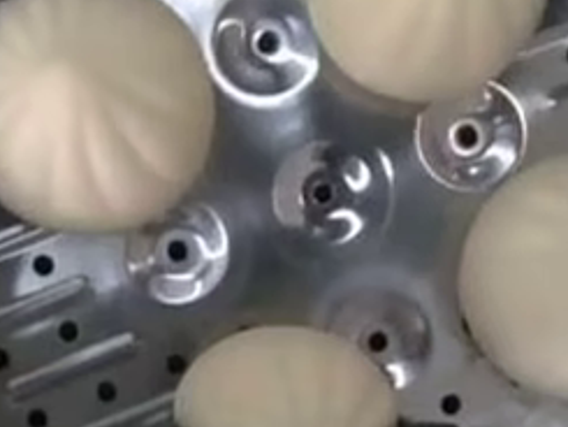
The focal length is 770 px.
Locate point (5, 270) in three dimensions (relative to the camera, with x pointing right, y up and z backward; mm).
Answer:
(-91, -19, -247)

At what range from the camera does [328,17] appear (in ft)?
0.774

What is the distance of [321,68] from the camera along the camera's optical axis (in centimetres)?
25.5

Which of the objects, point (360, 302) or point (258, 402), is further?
point (360, 302)

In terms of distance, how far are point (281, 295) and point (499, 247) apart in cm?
7.1

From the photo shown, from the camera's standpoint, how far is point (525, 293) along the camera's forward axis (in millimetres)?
219

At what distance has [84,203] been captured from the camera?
0.707 feet

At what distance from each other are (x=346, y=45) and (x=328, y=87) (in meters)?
0.022

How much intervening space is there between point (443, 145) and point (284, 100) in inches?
2.15

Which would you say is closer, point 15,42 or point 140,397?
point 15,42

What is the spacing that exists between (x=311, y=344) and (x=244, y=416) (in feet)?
0.099

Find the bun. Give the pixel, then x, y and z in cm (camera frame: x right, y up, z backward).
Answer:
(290, 418), at (0.2, -6.0, -21.9)

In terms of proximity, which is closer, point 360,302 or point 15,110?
point 15,110

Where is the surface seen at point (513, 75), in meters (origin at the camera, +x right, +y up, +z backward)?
(0.076, 0.045, -0.257)

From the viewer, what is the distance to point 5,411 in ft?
0.790

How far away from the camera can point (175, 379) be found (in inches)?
9.70

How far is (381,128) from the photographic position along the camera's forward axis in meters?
0.255

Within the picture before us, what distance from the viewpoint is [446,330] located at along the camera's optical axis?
9.90 inches
